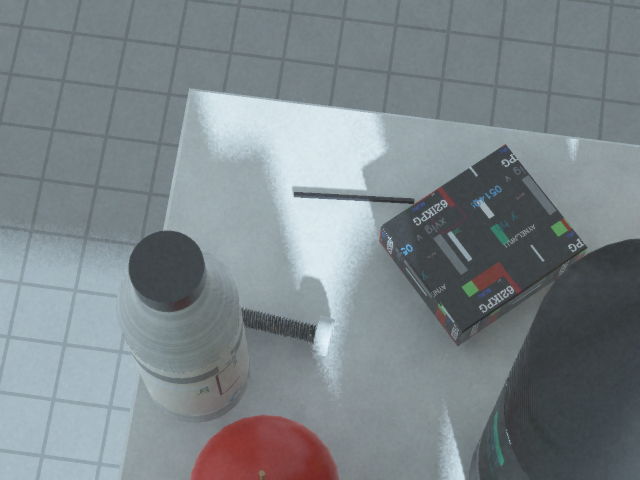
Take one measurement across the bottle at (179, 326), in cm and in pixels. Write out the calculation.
True size ~ 5.0 cm
Edges: (125, 337), (241, 315)
Size in pixels = sqrt((241 - 125)**2 + (337 - 315)**2) = 118 px
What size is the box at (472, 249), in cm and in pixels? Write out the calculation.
True size ~ 8.0 cm
Edges: (415, 289), (547, 197)
Size in pixels = sqrt((547 - 415)**2 + (289 - 197)**2) = 161 px
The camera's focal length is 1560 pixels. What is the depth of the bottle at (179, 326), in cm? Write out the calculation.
Depth = focal length * true size / size in pixels = 1560 * 5.0 / 118 = 66.1 cm
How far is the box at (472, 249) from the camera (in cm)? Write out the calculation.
Depth = focal length * true size / size in pixels = 1560 * 8.0 / 161 = 77.5 cm
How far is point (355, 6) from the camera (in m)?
1.62
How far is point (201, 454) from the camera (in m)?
0.71
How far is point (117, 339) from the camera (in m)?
1.50
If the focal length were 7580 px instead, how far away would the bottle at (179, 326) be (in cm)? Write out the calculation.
Depth = focal length * true size / size in pixels = 7580 * 5.0 / 118 = 321.2 cm
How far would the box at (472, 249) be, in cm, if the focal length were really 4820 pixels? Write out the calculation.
Depth = focal length * true size / size in pixels = 4820 * 8.0 / 161 = 239.5 cm
